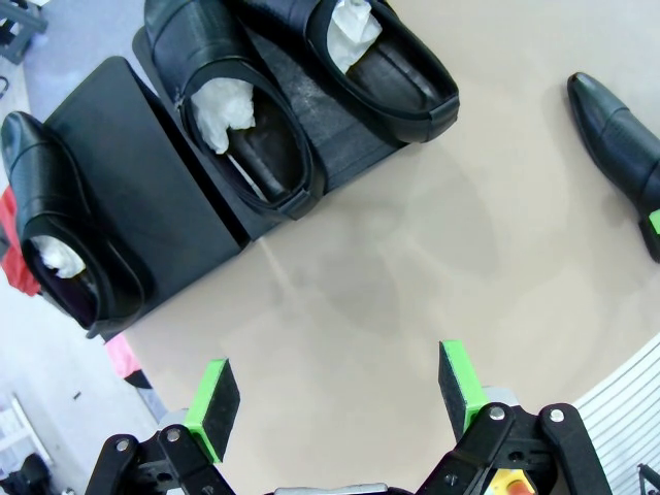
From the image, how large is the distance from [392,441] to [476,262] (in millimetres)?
235

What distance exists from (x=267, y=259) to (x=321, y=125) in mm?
163

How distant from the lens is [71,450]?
1.549m

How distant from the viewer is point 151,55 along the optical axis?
29.4 cm

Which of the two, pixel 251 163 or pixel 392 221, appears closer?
pixel 251 163

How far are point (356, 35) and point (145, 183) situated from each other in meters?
0.241

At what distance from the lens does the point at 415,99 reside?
275 millimetres

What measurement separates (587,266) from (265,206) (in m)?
0.372

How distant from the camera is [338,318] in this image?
410 millimetres

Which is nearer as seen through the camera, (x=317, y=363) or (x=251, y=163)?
(x=251, y=163)

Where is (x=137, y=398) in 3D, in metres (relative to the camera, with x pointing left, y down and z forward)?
(0.872, 0.651, 1.439)

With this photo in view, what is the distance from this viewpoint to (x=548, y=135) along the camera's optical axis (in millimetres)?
372

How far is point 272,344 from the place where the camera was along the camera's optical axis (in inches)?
16.57

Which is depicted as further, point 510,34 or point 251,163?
point 510,34

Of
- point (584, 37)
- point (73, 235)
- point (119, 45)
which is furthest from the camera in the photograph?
point (119, 45)

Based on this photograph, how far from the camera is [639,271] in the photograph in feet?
1.190

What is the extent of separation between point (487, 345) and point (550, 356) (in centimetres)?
8.6

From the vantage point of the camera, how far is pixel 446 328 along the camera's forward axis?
0.397 meters

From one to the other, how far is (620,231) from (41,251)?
641mm

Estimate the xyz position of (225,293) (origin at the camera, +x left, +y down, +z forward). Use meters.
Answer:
(0.124, 0.047, 0.425)

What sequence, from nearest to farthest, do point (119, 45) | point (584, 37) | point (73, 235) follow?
1. point (73, 235)
2. point (584, 37)
3. point (119, 45)

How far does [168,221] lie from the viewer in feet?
1.141

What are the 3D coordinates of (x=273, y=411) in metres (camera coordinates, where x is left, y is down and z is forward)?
(0.070, 0.193, 0.425)
